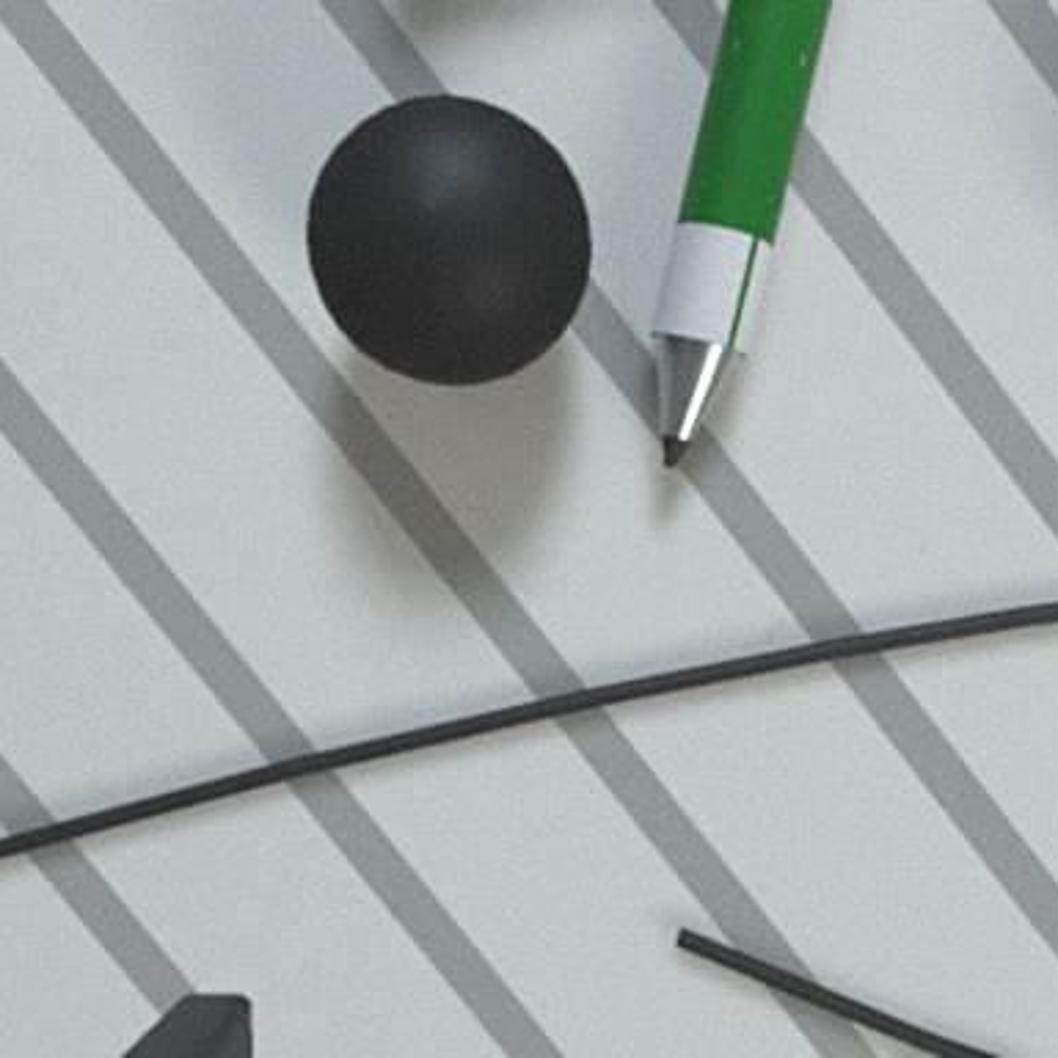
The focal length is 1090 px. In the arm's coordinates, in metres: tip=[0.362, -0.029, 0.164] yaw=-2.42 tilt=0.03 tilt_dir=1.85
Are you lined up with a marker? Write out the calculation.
Marker: pixel (731, 205)
Where the gripper would land: (685, 805)
Gap right in the picture ≈ 0.005 m
Gap up in the picture ≈ 0.094 m
Picture right, in the arm's axes = (cos(yaw), sin(yaw)) = (cos(-2.42), sin(-2.42)) = (-0.751, -0.661)
Picture up, in the arm's axes = (-sin(yaw), cos(yaw)) = (0.661, -0.751)
Move = gap right × picture right + gap up × picture up = 0.005 × (-0.751, -0.661) + 0.094 × (0.661, -0.751) = (0.058, -0.074) m
Target = tip + move = (0.362, -0.029) + (0.058, -0.074) = (0.420, -0.103) m
Distance to move = √(0.058² + (-0.074)²) = 0.094 m
Lined up (within 0.02 m)? 0.094 ≥ 0.02, so no
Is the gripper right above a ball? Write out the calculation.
Ball: pixel (450, 241)
Where the gripper would land: (685, 805)
Gap right in the picture ≈ -0.032 m
Gap up in the picture ≈ 0.084 m
Picture right, in the arm's axes = (cos(yaw), sin(yaw)) = (cos(-2.42), sin(-2.42)) = (-0.751, -0.661)
Picture up, in the arm's axes = (-sin(yaw), cos(yaw)) = (0.661, -0.751)
Move = gap right × picture right + gap up × picture up = -0.032 × (-0.751, -0.661) + 0.084 × (0.661, -0.751) = (0.080, -0.042) m
Target = tip + move = (0.362, -0.029) + (0.080, -0.042) = (0.442, -0.071) m
Distance to move = √(0.080² + (-0.042)²) = 0.090 m
Lined up (within 0.02 m)? 0.090 ≥ 0.02, so no
